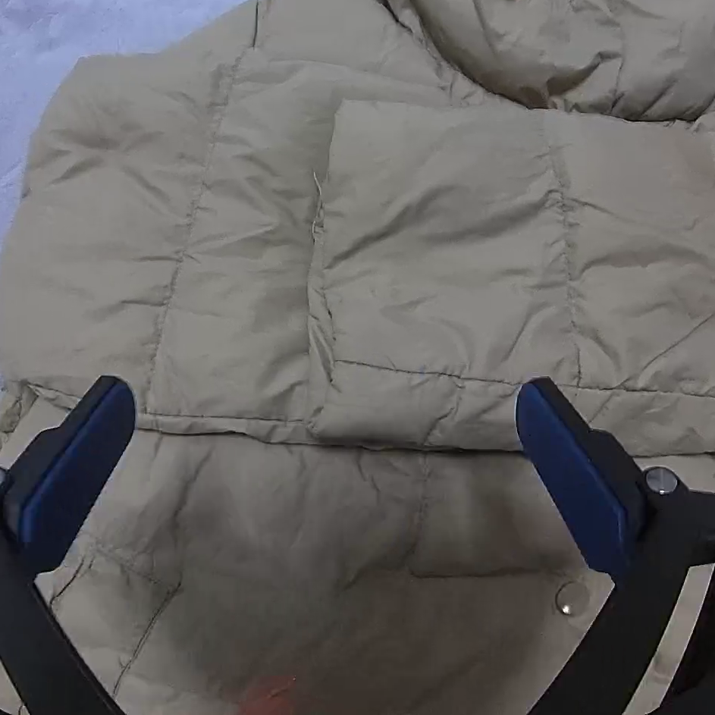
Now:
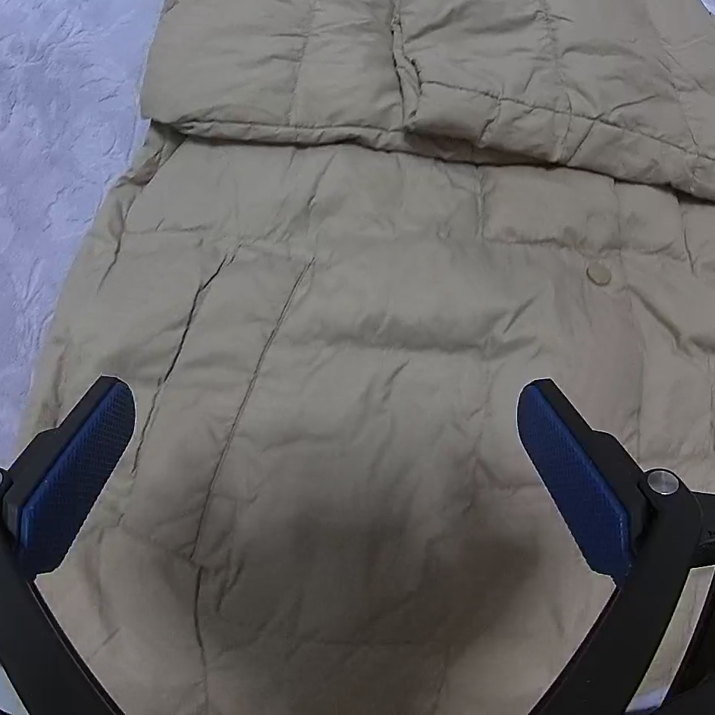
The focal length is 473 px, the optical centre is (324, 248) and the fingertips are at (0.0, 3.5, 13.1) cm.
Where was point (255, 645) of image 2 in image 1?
out of view
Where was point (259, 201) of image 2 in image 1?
[118, 500]
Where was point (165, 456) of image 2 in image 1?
out of view
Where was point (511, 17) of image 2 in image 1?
[504, 209]
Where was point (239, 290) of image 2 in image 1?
[94, 612]
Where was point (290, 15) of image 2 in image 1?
[160, 222]
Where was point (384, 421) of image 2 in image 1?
out of view
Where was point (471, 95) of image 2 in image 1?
[414, 381]
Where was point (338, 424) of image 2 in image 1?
out of view
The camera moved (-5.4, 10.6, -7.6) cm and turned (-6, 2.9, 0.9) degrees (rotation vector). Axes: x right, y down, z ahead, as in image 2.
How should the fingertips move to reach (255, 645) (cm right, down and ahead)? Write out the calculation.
Match in image 1: out of view, so can't triangulate
Depth ≈ 14.0 cm
Right of the camera ≈ -2.8 cm
Down from the camera ≈ 16.1 cm
From the fingertips = (right, down, depth) - fingertips = (-2.8, 16.1, 14.0) - (0.0, 3.5, 13.1) = (-2.8, 12.6, 0.9) cm
Between the fingers? no
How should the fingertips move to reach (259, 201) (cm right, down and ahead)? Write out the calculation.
Match in image 1: (118, 500)
Lens distortion: too large to triangulate
Depth ≈ 23.2 cm
Right of the camera = (x - centre x) × depth / focal length = (259 - 324) × 23.2 / 473 = -3.2 cm
Down from the camera = (y - centre y) × depth / focal length = (201 - 248) × 23.2 / 473 = -2.3 cm
From the fingertips = (right, down, depth) - fingertips = (-3.2, -2.3, 23.2) - (0.0, 3.5, 13.1) = (-3.2, -5.8, 10.1) cm
Between the fingers? no
